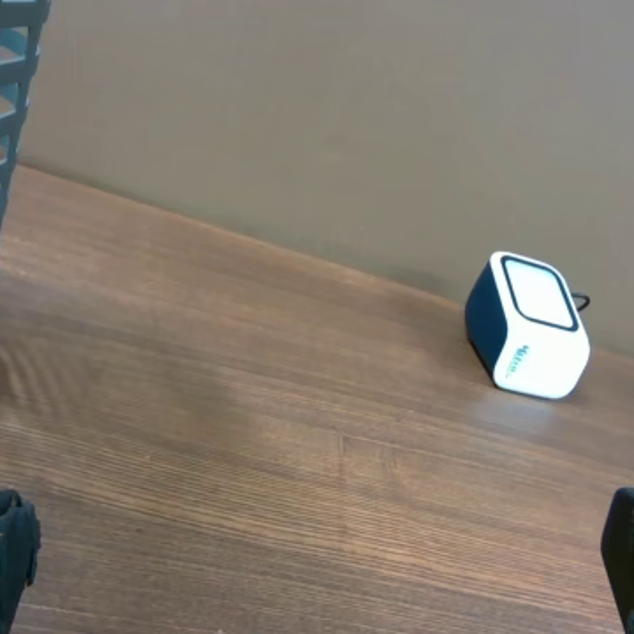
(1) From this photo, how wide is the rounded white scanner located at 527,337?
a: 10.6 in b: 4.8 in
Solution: b: 4.8 in
